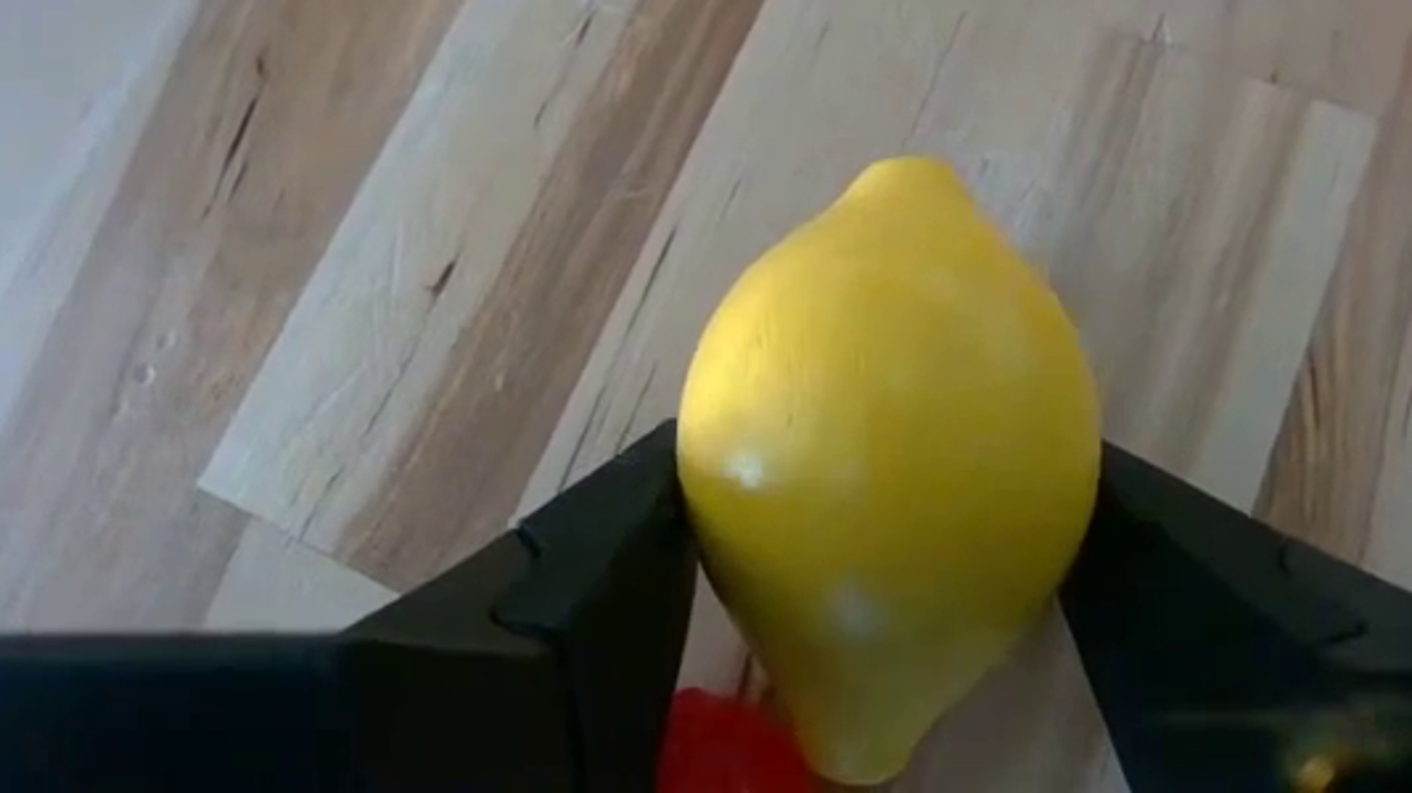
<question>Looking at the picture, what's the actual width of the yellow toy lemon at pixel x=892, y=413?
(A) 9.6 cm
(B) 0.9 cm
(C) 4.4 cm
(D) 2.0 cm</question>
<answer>C</answer>
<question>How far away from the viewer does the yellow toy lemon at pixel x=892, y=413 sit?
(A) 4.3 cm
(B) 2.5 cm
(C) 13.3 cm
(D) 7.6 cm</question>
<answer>D</answer>
